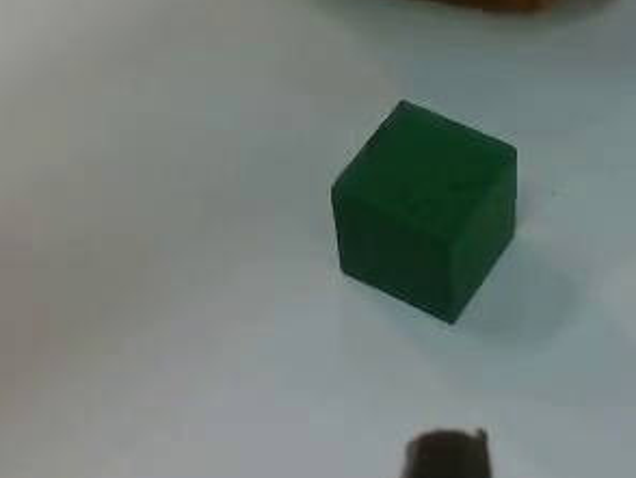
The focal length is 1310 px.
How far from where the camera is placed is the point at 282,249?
1.653 feet

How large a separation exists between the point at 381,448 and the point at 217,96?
18.3cm

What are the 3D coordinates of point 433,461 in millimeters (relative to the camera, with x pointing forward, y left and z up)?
(110, -10, -18)

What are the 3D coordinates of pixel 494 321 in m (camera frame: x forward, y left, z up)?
(0.474, -0.063, -0.030)

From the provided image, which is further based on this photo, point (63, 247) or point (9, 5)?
point (9, 5)

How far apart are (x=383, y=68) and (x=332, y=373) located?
153 mm

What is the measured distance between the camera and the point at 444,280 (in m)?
0.46

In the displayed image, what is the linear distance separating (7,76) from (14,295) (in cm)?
11.9

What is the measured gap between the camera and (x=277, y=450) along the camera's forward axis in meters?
0.45

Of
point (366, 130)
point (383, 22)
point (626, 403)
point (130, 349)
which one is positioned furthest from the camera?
point (383, 22)

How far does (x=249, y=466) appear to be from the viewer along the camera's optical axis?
1.472 ft

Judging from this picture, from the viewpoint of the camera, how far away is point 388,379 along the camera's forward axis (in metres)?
0.46

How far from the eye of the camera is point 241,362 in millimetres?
474

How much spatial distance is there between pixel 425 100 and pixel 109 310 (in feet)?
0.51

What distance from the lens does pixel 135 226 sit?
51.8 centimetres

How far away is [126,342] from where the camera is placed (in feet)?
1.59

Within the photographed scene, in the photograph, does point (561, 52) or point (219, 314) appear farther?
point (561, 52)

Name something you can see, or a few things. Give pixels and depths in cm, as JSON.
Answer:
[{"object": "green cube", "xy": [425, 210], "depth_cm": 44.8}]
